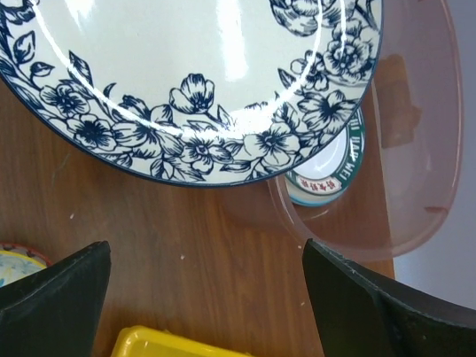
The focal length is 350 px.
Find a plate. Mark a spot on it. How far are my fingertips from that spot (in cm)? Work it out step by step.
Where the fingertips would meet: pixel (205, 248), depth ≈ 14.9 cm
Plate: pixel (191, 88), depth ≈ 18.2 cm
Forward = object depth - fingertip depth = 18.2 - 14.9 = 3.3 cm
Right of the fingertips ≈ -0.8 cm
Down from the fingertips ≈ -8.0 cm
Straight-line distance = √(forward² + right² + down²) = √(3.3² + (-0.8)² + (-8.0)²) = 8.7 cm
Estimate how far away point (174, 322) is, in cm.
42.6
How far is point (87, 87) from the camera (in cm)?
16.5
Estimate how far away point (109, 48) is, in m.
0.171
